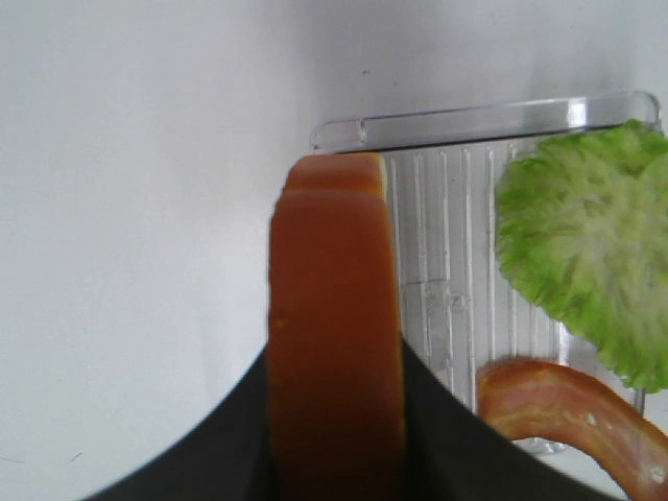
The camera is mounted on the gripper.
Pixel (257,217) is at a depth of 0.249 m.
Out of pixel (585,165) and pixel (56,390), the one further from the camera is pixel (56,390).
In this image, the depth of pixel (390,406) is roughly 0.070 m.
From where the picture was taken, pixel (69,280) is about 0.251 m away.
In this image, the depth of pixel (120,109) is roughly 0.233 m.
